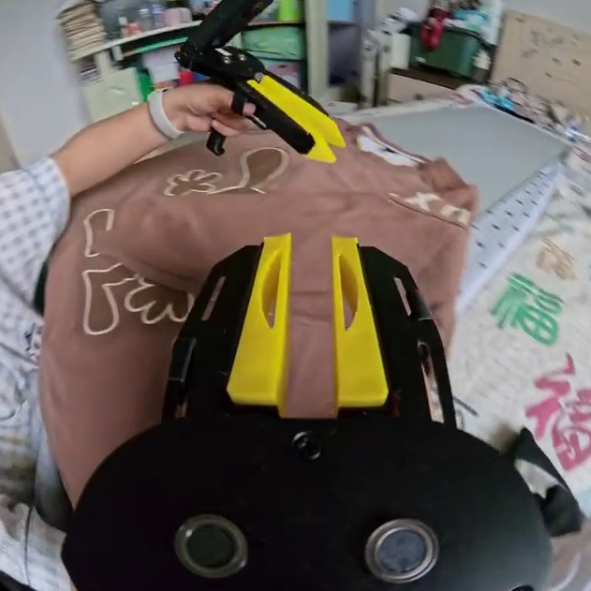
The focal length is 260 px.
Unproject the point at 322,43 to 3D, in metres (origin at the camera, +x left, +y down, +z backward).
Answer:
(-0.199, -2.058, -1.517)

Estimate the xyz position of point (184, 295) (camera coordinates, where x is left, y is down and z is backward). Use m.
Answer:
(0.123, 0.003, -0.280)

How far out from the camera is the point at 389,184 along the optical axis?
1.241 feet

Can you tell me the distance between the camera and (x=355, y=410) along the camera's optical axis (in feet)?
0.209

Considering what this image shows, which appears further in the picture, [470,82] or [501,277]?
[470,82]

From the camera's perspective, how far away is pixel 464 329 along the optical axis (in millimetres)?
255

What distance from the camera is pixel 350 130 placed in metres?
0.513

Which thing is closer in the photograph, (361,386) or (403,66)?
(361,386)

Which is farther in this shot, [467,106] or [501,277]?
[467,106]

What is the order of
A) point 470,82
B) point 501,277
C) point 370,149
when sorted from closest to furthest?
point 501,277 < point 370,149 < point 470,82

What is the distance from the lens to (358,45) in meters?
1.685

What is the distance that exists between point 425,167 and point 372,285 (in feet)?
1.428

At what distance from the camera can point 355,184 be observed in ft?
1.276

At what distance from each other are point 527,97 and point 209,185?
5.258 ft

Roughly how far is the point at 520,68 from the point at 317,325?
2.025 metres

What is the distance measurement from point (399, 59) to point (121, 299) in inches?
82.56

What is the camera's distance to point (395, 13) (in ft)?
3.321

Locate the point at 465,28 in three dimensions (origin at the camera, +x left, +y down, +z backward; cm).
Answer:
(-102.1, -153.3, -80.8)

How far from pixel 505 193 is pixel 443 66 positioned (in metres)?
1.550

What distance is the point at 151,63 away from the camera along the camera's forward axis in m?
1.292

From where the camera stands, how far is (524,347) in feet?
0.750

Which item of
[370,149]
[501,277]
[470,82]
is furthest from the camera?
[470,82]

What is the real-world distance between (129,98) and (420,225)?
2087 millimetres
